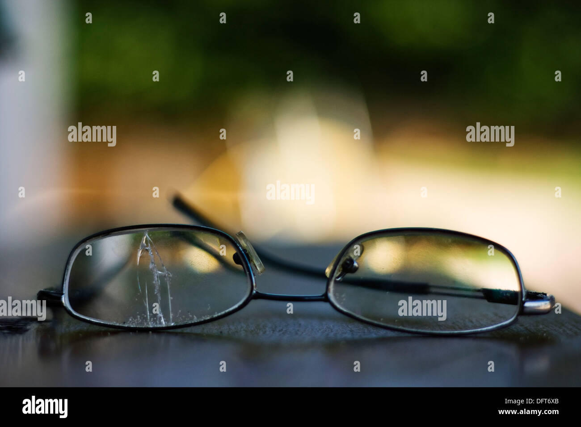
The maximum extent of the eyeglasses is roughly 13.6 cm.
The distance between the camera and the eyeglasses comes out to 13.4 cm.
The distance between the lens and the eyeglass temple arm at 486,294 is 13.3 cm.
The actual length of the metal rim at 429,231 is close to 5.0 cm.
Measured along its longest side, the cracked lens at 157,278 is about 4.7 cm.
